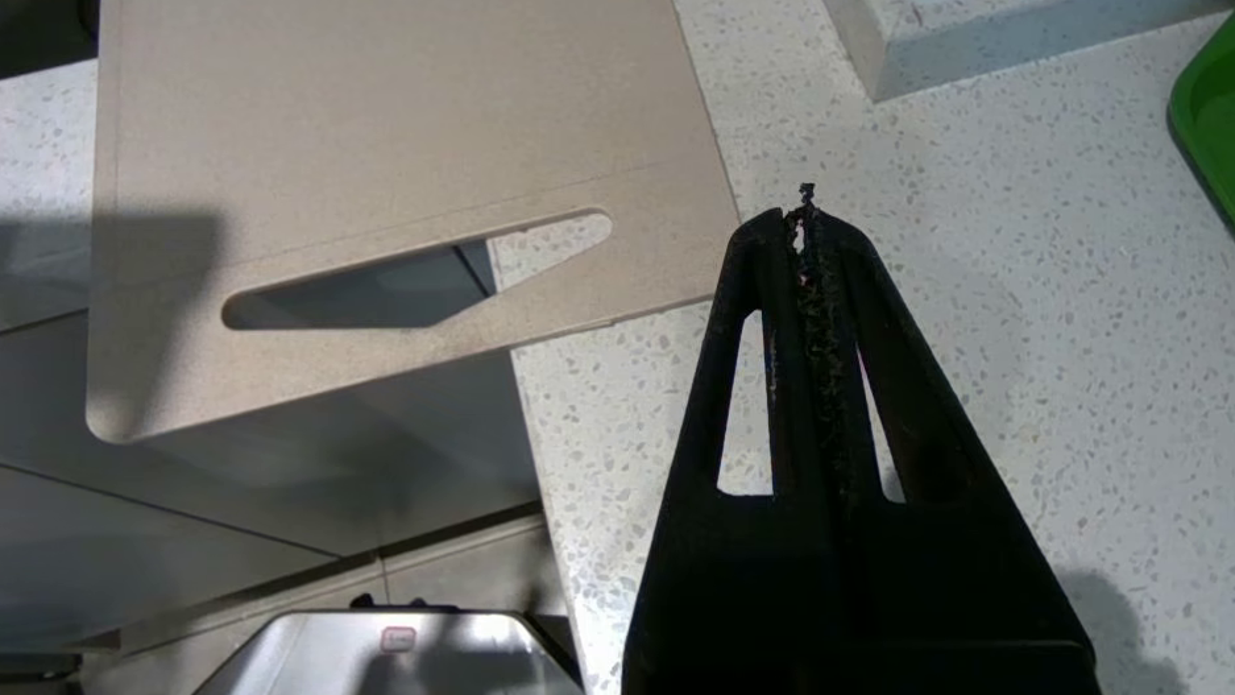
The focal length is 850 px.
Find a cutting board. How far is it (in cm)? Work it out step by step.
Pixel: (400, 77)
Edge pixels: (99, 116), (707, 116)
Size in pixels = 707 - 99 = 608 px
Real size ~ 24.9 cm
Depth = focal length * real size / size in pixels = 850 * 24.9 / 608 = 34.8 cm
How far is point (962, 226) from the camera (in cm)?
32.8
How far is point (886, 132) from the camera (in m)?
0.346
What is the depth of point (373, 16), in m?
0.369
